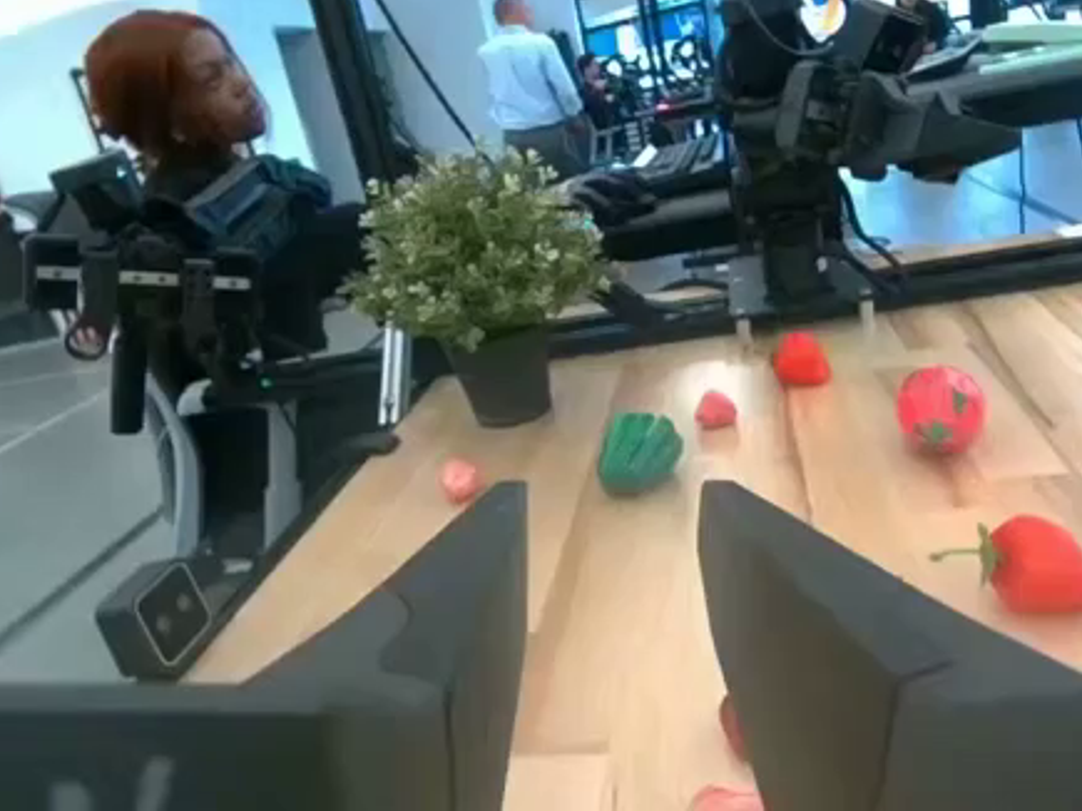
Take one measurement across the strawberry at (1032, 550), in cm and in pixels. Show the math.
Actual size ≈ 3.9 cm
Opposite edges: (1002, 598), (1051, 523)
Size in pixels = √((1051 − 1002)² + (598 − 523)²) = 90 px
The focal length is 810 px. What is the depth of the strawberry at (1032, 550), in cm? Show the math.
Distance from the camera = focal length × actual size / size in pixels = 810 × 3.9 / 90 = 35.1 cm
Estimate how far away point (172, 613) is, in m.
0.43
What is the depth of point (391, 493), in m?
0.59
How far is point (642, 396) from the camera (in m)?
0.66
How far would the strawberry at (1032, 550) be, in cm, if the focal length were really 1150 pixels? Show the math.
Distance from the camera = focal length × actual size / size in pixels = 1150 × 3.9 / 90 = 49.8 cm
